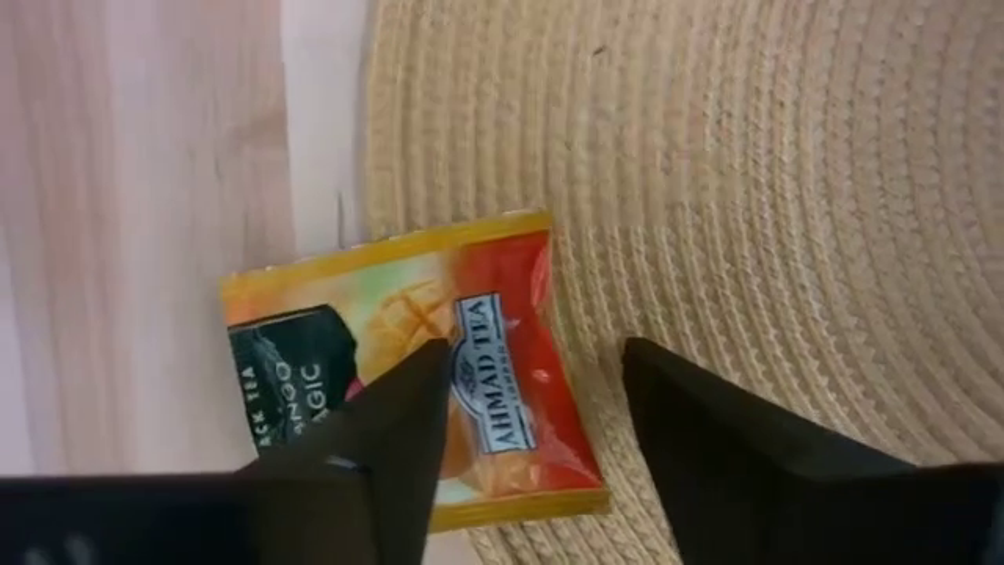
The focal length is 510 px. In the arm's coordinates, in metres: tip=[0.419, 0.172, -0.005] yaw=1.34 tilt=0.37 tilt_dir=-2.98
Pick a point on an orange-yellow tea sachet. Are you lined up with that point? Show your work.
Orange-yellow tea sachet: pixel (490, 374)
Going straight down, the gripper lands at: (550, 368)
Error right in the image: about -0.011 m
Error up in the image: about 0.000 m
Image right, in the arm's axes = (cos(yaw), sin(yaw)) = (cos(1.34), sin(1.34)) = (0.229, 0.973)
Image up, in the arm's axes = (-sin(yaw), cos(yaw)) = (-0.973, 0.229)
Move = error right * image right + error up * image up = -0.011 * (0.229, 0.973) + 0.000 * (-0.973, 0.229) = (-0.003, -0.011) m
New position = tip + move = (0.419, 0.172) + (-0.003, -0.011) = (0.416, 0.161) m
Length of the move = sqrt((-0.003)^2 + (-0.011)^2) = 0.011 m
Lined up (within 0.02 m)? 0.011 < 0.02, so yes
